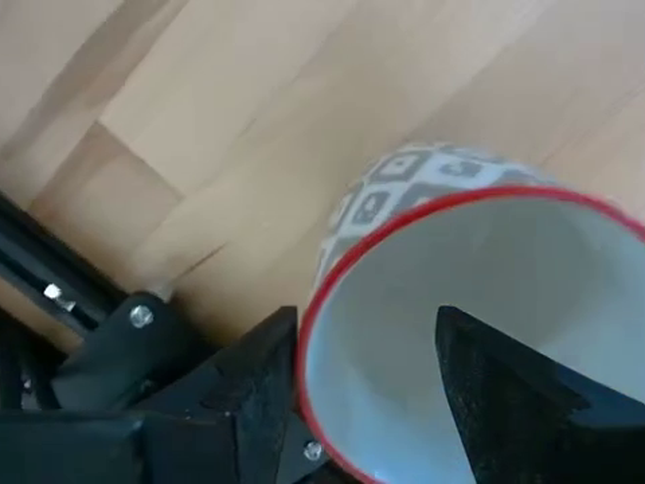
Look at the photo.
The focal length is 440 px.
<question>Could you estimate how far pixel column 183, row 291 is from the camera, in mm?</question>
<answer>208mm.</answer>
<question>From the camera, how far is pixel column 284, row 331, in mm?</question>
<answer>88mm.</answer>
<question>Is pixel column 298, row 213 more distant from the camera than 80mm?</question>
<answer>Yes.</answer>
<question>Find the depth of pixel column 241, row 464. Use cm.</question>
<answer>6.0cm.</answer>
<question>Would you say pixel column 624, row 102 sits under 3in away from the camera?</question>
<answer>No.</answer>
